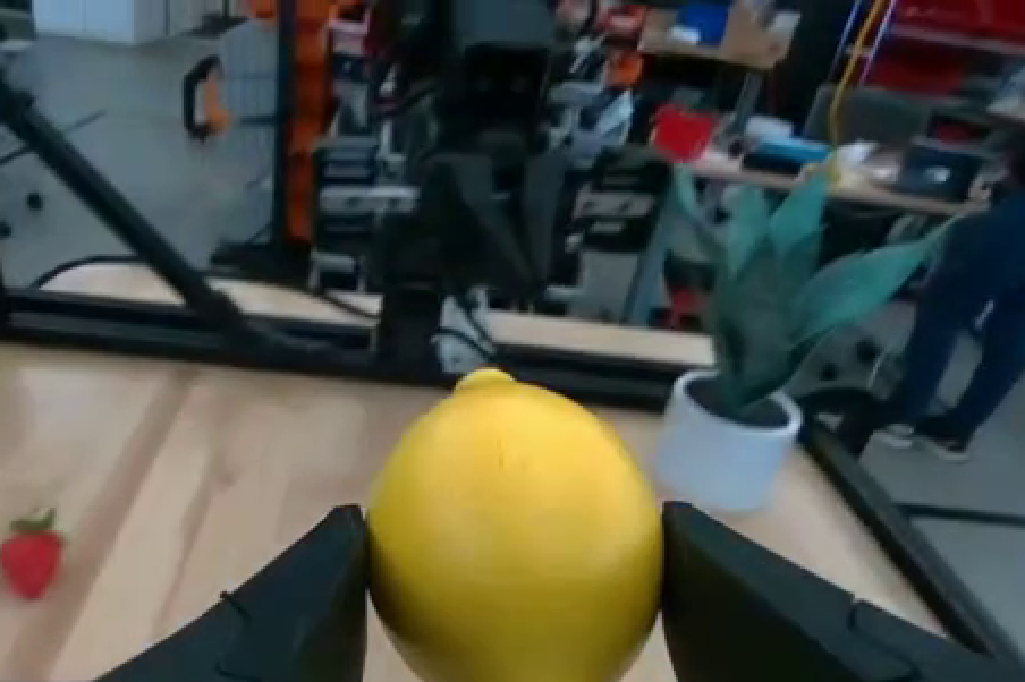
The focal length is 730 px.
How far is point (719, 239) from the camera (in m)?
0.50
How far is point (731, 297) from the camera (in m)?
0.49
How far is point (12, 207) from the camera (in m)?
3.14
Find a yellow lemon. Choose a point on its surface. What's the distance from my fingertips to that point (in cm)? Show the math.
Where the fingertips would meet: pixel (513, 536), depth ≈ 10.9 cm
Yellow lemon: pixel (511, 556), depth ≈ 9.0 cm
Ahead = object depth − fingertip depth = 9.0 − 10.9 = -1.9 cm
Right of the fingertips ≈ -0.2 cm
Down from the fingertips ≈ -0.1 cm
Distance = √(ahead² + right² + down²) = √((-1.9)² + (-0.2)² + (-0.1)²) = 1.9 cm
